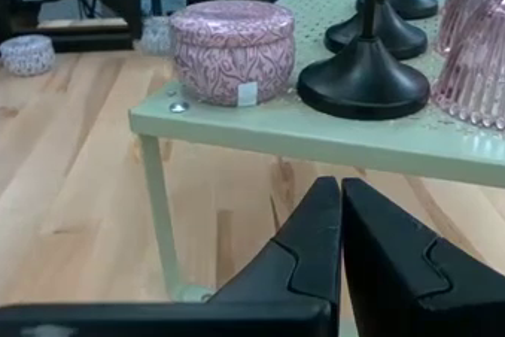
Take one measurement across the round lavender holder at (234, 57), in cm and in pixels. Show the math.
Real size ≈ 5.7 cm
Edge pixels: (175, 52), (294, 52)
Size in pixels = 294 - 175 = 119 px
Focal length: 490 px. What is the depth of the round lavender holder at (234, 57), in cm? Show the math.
Depth = focal length * real size / size in pixels = 490 * 5.7 / 119 = 23.5 cm
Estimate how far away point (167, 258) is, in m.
0.285
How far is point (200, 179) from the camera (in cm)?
42.4
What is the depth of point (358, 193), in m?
0.097
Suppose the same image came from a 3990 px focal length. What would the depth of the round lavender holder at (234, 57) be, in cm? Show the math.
Depth = focal length * real size / size in pixels = 3990 * 5.7 / 119 = 191.1 cm
